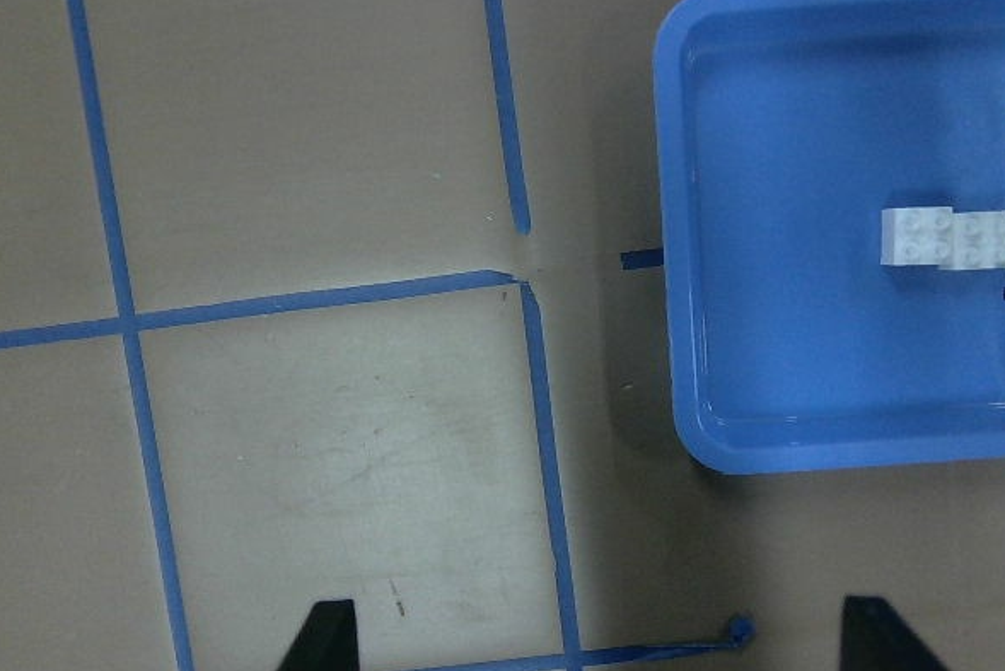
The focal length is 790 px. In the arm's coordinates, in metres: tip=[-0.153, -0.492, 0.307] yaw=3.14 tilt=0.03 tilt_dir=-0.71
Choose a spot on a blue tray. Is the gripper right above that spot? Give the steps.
Blue tray: at (819, 105)
Spot straight below the gripper: (573, 371)
Error right in the image ≈ 0.143 m
Error up in the image ≈ 0.153 m
Image right, in the arm's axes = (cos(yaw), sin(yaw)) = (cos(3.14), sin(3.14)) = (-1.000, 0.002)
Image up, in the arm's axes = (-sin(yaw), cos(yaw)) = (-0.002, -1.000)
Move = error right × image right + error up × image up = 0.143 × (-1.000, 0.002) + 0.153 × (-0.002, -1.000) = (-0.143, -0.153) m
Goal = tip + move = (-0.153, -0.492) + (-0.143, -0.153) = (-0.296, -0.645) m
Distance to move = √((-0.143)² + (-0.153)²) = 0.209 m
Lined up (within 0.02 m)? 0.209 ≥ 0.02, so no
